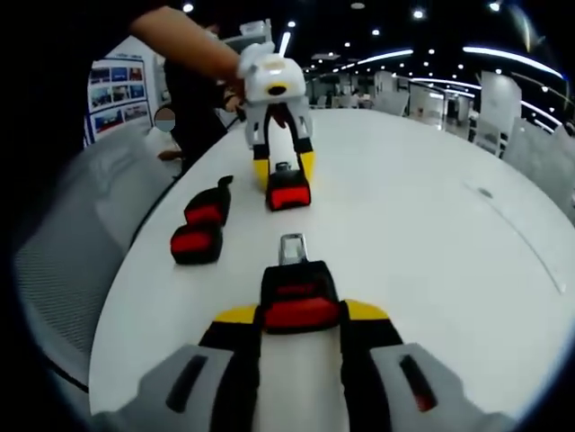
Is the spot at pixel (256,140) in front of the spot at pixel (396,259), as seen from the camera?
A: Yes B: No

B

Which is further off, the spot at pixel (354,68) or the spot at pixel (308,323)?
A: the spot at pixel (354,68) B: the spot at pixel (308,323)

A

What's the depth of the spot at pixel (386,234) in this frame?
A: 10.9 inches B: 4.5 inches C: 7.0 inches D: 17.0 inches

C

